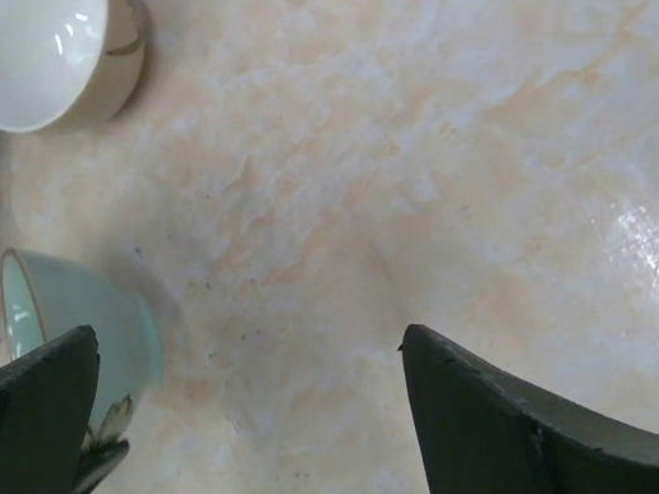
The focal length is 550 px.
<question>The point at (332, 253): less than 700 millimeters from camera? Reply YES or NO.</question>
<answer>YES</answer>
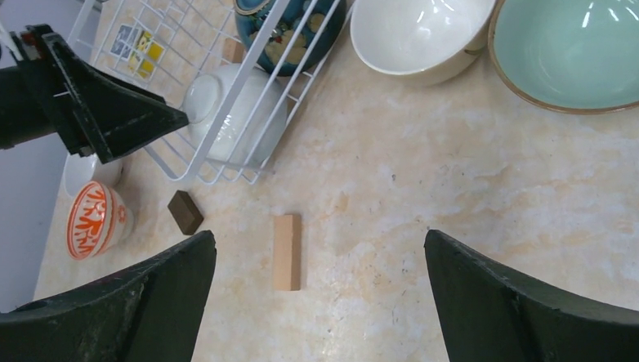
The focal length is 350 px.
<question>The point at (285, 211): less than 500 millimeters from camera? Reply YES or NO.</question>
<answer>YES</answer>
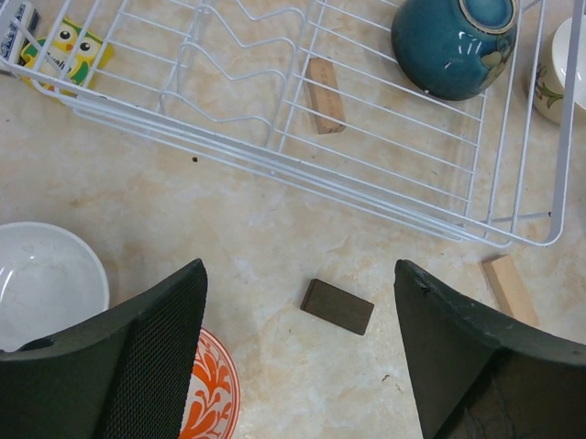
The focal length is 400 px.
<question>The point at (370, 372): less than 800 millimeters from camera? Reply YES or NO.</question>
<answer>YES</answer>
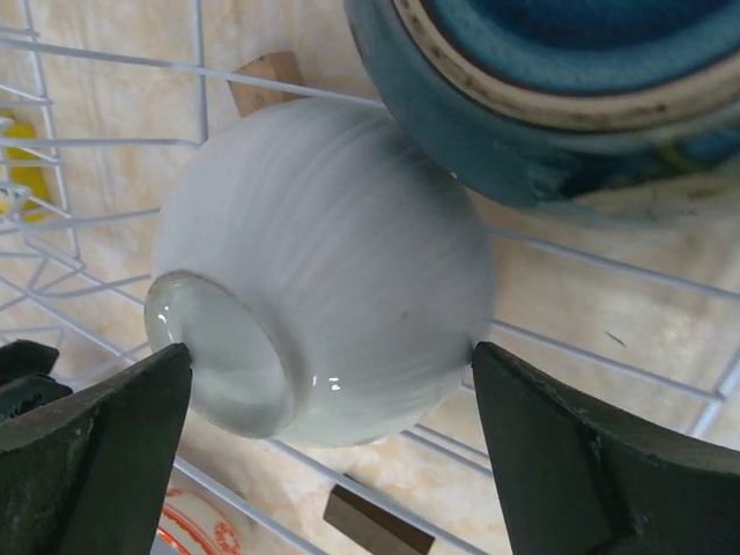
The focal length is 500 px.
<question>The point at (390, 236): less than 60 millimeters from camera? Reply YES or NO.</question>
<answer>NO</answer>
